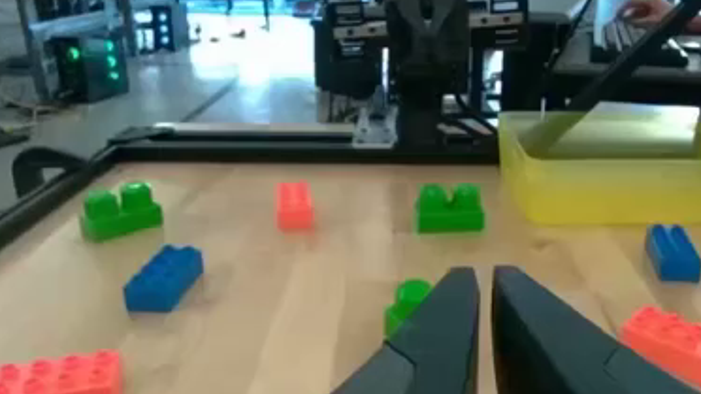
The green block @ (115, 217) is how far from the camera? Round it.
About 54 cm

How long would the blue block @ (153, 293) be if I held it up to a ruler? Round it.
About 6 cm

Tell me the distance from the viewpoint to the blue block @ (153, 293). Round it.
About 43 cm

